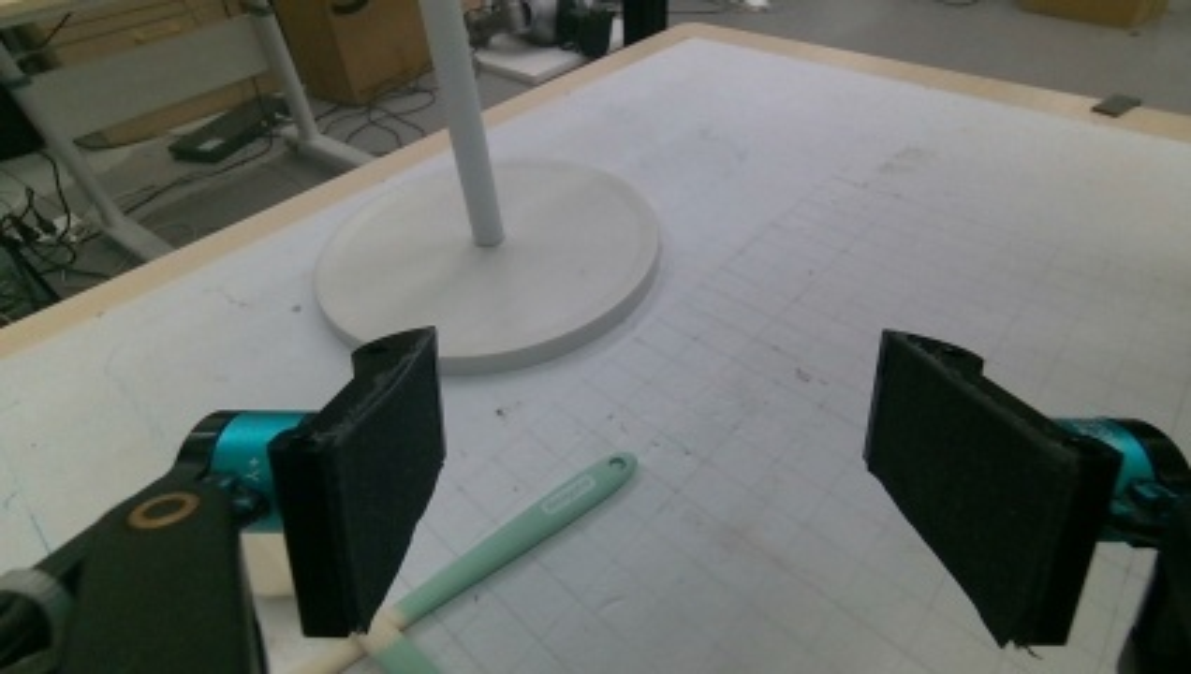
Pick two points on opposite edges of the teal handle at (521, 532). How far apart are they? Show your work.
Physical span ~ 10.6 cm
Edge pixels: (398, 615), (634, 458)
Apparent span = sqrt((634 - 398)**2 + (615 - 458)**2) = 283 px
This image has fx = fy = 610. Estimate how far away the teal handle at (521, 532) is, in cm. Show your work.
Distance = focal length * physical span / apparent span = 610 * 10.6 / 283 = 22.8 cm
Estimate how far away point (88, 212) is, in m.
1.52
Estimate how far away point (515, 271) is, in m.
0.35
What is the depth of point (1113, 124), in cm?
48.8
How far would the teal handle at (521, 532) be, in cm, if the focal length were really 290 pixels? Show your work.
Distance = focal length * physical span / apparent span = 290 * 10.6 / 283 = 10.9 cm
